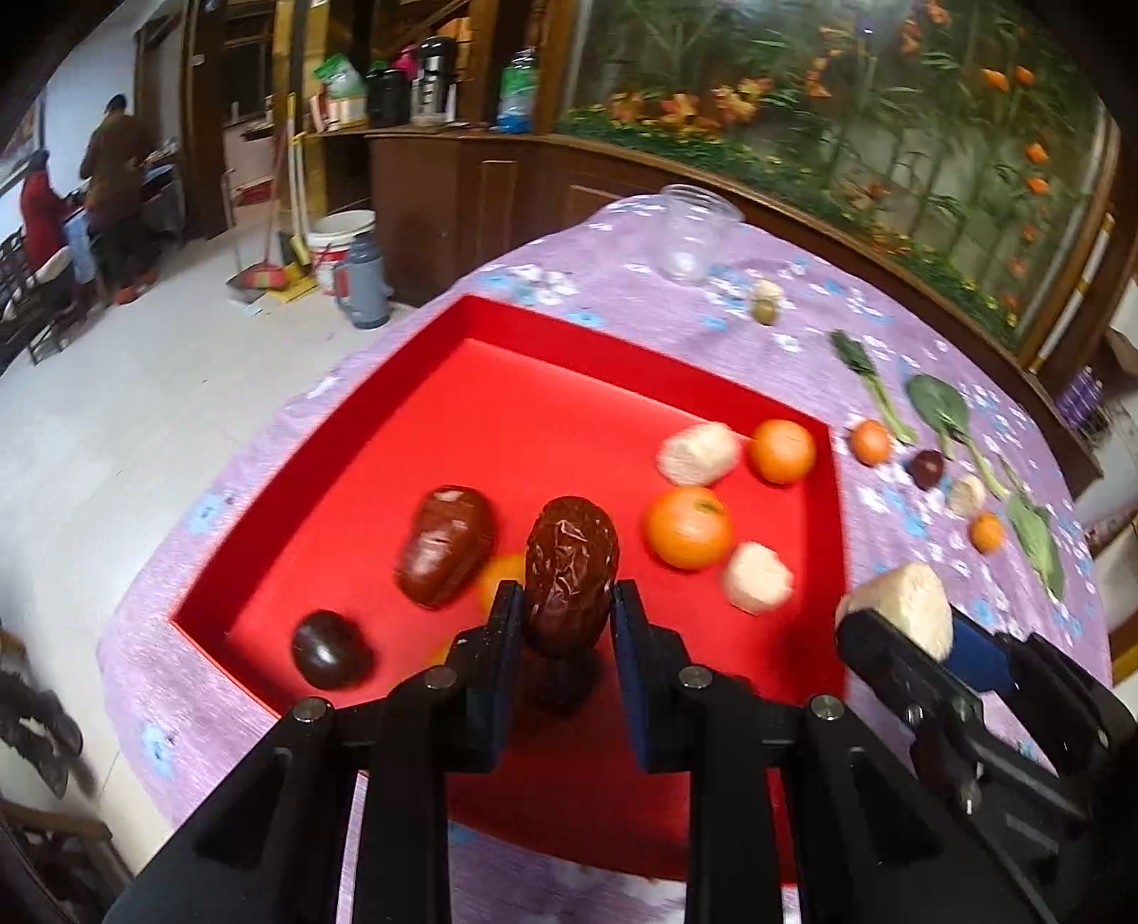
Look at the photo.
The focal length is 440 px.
A horizontal scan of the image sees the wrinkled brown date at [570, 573] before the dark plum at [331, 649]. At which edge, left or right, does the scan finish? Answer: left
After rotating the image 360 degrees, does the wrinkled brown date at [570, 573] appear to the left of the dark plum at [331, 649]? Answer: no
